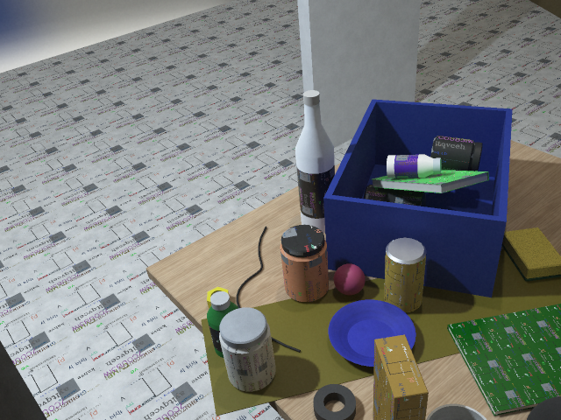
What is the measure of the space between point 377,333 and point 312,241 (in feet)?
0.622

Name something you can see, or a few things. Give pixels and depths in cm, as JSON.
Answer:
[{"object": "jar", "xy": [457, 153], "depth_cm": 111.3}, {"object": "ball", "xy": [349, 279], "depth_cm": 96.7}]

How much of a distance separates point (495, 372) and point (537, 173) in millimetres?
601

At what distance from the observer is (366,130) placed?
1.187 m

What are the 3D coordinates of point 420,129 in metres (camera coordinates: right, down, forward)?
(0.318, -0.183, 1.249)

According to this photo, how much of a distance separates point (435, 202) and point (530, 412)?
0.527 metres

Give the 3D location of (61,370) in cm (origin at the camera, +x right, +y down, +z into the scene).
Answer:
(-78.8, 58.0, 197.8)

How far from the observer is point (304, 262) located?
933mm

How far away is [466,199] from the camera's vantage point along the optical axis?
3.933 ft

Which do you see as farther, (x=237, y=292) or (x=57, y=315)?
(x=57, y=315)

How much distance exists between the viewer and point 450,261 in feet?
3.118

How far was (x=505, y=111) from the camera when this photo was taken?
1.158 meters

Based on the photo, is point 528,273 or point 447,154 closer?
point 528,273

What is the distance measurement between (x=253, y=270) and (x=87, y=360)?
121.0 centimetres

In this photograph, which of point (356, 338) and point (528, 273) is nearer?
point (356, 338)

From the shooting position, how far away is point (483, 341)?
2.886 ft

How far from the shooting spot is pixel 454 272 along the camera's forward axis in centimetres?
96.2

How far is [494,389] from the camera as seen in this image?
2.652ft
